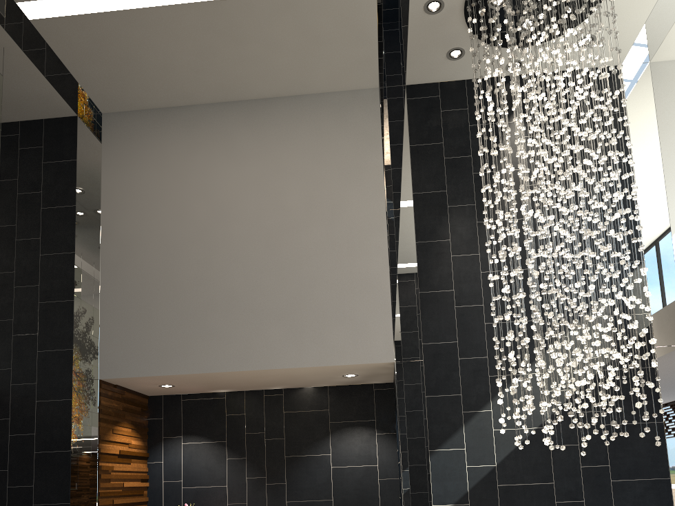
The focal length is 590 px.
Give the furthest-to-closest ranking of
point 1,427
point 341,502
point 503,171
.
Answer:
point 341,502 > point 1,427 > point 503,171

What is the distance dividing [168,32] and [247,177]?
153 centimetres

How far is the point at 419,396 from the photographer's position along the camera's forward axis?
5.98 metres

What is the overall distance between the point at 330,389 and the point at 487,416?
223 cm

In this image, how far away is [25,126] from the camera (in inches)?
296

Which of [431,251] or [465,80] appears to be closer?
[431,251]

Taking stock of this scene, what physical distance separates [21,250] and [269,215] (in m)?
2.86

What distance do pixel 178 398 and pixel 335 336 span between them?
2559 mm

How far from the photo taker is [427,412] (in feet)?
19.4

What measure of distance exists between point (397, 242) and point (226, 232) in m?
1.88

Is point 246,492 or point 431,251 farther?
point 246,492

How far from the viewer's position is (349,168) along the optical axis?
698cm

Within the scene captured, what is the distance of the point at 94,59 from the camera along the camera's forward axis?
670 centimetres

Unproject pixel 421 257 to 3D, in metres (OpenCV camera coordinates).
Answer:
(0.90, 0.06, 6.52)

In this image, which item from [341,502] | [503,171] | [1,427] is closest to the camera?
[503,171]

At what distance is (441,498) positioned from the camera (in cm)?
557

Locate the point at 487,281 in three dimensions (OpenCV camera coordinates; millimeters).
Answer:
(1586, 304, 6364)

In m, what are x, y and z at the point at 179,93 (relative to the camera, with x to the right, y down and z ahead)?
(-1.76, -1.71, 7.25)

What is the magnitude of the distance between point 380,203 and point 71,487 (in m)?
4.51

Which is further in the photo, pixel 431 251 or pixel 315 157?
pixel 315 157

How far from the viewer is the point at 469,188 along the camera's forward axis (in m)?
6.77

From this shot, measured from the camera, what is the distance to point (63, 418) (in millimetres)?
6204

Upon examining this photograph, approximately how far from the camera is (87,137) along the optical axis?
741 cm
